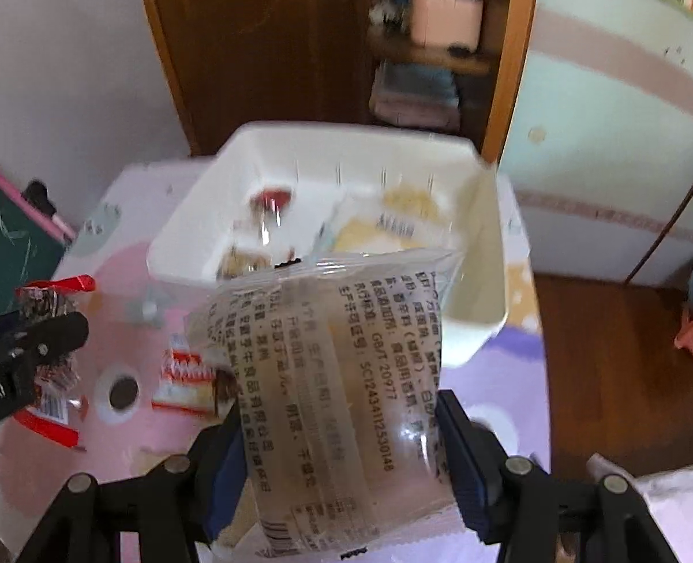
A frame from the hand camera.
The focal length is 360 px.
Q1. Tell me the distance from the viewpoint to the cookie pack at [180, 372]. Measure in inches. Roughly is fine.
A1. 12 in.

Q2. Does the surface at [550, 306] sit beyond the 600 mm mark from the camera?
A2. Yes.

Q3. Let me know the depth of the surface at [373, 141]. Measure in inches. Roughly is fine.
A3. 16 in.

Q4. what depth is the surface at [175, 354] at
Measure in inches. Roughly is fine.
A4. 12 in.

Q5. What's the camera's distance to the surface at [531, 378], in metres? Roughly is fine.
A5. 0.30 m.

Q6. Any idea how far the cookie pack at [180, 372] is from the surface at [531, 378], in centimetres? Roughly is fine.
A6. 34 cm.

